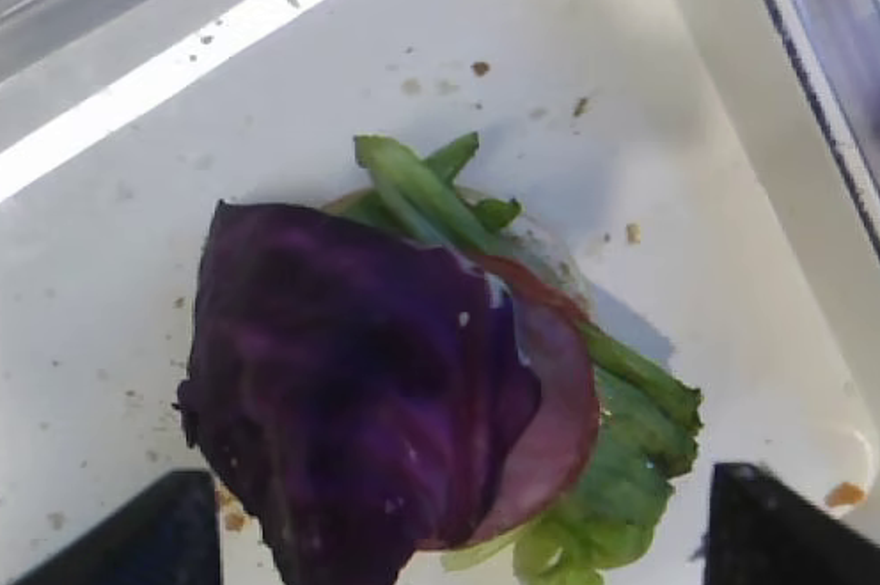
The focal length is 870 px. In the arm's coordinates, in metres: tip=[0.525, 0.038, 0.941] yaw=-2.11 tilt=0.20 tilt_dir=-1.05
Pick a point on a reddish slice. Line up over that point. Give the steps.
Reddish slice: at (561, 415)
Going straight down, the gripper lands at: (435, 424)
Gap right in the image ≈ 0.026 m
Gap up in the image ≈ -0.001 m
Image right, in the arm's axes = (cos(yaw), sin(yaw)) = (cos(-2.11), sin(-2.11)) = (-0.513, -0.858)
Image up, in the arm's axes = (-sin(yaw), cos(yaw)) = (0.858, -0.513)
Move = gap right * image right + gap up * image up = 0.026 * (-0.513, -0.858) + (-0.001) * (0.858, -0.513) = (-0.014, -0.022) m
Goal = tip + move = (0.525, 0.038) + (-0.014, -0.022) = (0.511, 0.016) m
Distance to move = sqrt((-0.014)^2 + (-0.022)^2) = 0.026 m
Already lined up (within 0.02 m)? 0.026 >= 0.02, so no
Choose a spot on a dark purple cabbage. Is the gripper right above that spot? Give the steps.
Dark purple cabbage: at (348, 387)
Going straight down, the gripper lands at: (435, 424)
Gap right in the image ≈ -0.016 m
Gap up in the image ≈ 0.008 m
Image right, in the arm's axes = (cos(yaw), sin(yaw)) = (cos(-2.11), sin(-2.11)) = (-0.513, -0.858)
Image up, in the arm's axes = (-sin(yaw), cos(yaw)) = (0.858, -0.513)
Move = gap right * image right + gap up * image up = -0.016 * (-0.513, -0.858) + 0.008 * (0.858, -0.513) = (0.015, 0.010) m
Goal = tip + move = (0.525, 0.038) + (0.015, 0.010) = (0.540, 0.048) m
Distance to move = sqrt(0.015^2 + 0.010^2) = 0.018 m
Lined up (within 0.02 m)? 0.018 < 0.02, so yes
